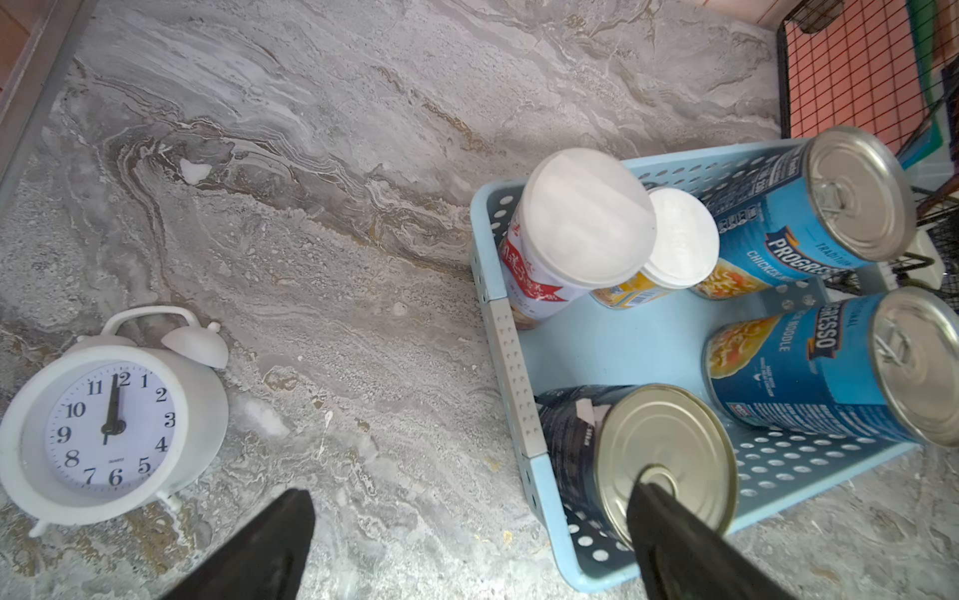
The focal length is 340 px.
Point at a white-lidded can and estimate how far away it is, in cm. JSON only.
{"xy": [581, 236], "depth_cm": 15.2}
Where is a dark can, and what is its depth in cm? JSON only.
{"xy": [624, 434], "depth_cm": 15.3}
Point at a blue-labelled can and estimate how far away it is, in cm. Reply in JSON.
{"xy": [850, 367], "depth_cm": 19.0}
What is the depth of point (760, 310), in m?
0.301
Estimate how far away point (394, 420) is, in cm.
23.7
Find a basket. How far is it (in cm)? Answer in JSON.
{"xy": [597, 344], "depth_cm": 27.4}
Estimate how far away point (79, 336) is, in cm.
21.4
